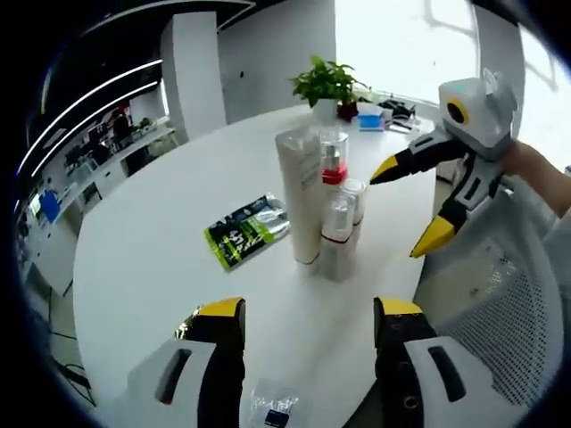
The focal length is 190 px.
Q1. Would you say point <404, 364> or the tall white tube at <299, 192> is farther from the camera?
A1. The tall white tube at <299, 192>, it's more distant.

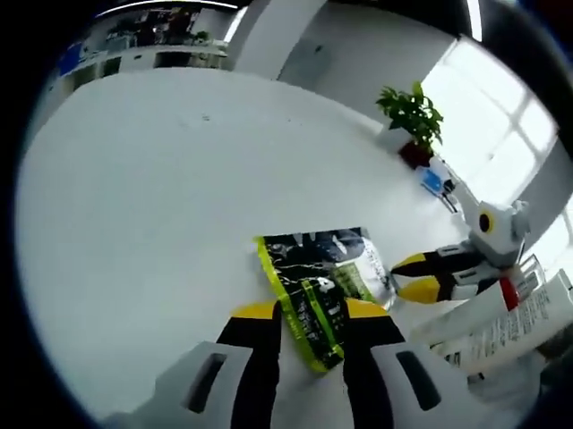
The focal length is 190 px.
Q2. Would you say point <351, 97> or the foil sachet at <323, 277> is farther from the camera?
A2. Point <351, 97>, it's more distant.

